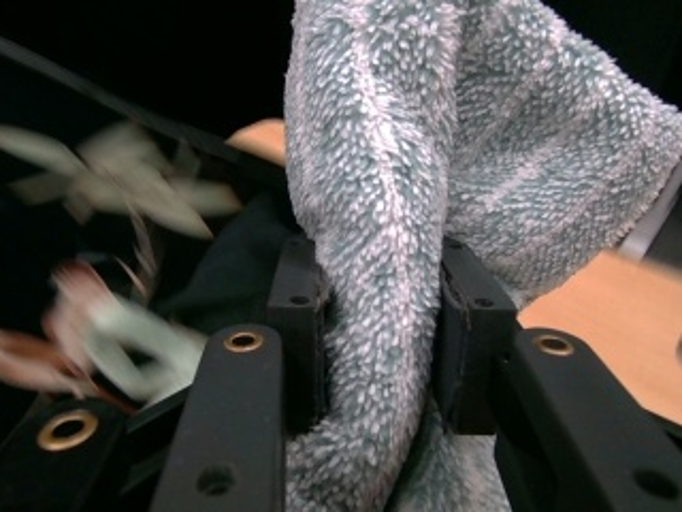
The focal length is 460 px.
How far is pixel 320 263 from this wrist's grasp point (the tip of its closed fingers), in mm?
26

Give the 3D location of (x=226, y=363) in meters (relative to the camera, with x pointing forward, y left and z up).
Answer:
(0.066, 0.016, -0.016)

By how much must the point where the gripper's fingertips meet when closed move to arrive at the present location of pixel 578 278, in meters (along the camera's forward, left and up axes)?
(0.291, -0.199, -0.013)

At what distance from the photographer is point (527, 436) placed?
6.7 centimetres

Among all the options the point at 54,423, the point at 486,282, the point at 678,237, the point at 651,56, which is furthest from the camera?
the point at 678,237

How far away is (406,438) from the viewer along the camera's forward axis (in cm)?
8.2

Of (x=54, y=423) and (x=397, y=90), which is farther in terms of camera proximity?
(x=397, y=90)

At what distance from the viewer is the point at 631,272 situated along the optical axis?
0.412 metres

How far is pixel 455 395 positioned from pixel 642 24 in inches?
62.12

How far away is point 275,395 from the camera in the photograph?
61 mm

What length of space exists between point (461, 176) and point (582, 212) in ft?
0.089

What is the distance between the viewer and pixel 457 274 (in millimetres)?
85

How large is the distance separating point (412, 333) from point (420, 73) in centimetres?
4.7

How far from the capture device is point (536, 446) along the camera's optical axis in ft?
0.213

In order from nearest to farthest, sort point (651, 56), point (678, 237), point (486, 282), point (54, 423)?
point (54, 423) < point (486, 282) < point (651, 56) < point (678, 237)

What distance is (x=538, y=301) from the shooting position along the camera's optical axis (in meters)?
0.382

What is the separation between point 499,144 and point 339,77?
3.8 centimetres

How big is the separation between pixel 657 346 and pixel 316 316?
0.367 meters

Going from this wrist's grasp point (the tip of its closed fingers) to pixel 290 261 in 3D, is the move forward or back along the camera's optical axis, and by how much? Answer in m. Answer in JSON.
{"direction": "back", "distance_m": 0.023}

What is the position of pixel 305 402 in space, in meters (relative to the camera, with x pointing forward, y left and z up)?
(0.079, 0.006, -0.025)

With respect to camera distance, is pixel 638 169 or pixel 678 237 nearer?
pixel 638 169

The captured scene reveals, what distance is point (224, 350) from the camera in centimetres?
6.9

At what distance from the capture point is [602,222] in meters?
0.102

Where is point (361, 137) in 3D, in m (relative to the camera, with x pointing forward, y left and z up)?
(0.083, -0.004, 0.021)

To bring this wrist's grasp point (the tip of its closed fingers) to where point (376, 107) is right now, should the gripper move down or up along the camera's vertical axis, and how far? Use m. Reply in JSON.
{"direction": "up", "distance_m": 0.033}

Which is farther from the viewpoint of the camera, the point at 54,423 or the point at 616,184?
the point at 616,184

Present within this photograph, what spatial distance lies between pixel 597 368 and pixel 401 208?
0.128 feet
